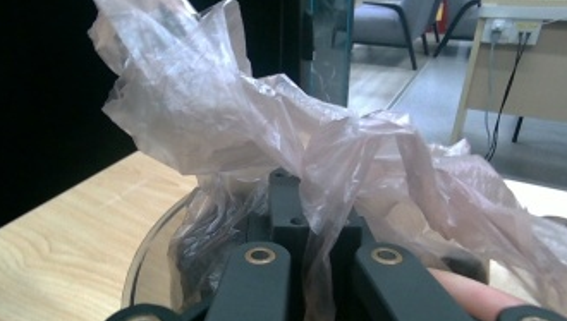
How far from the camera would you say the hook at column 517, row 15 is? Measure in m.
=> no hook in this image
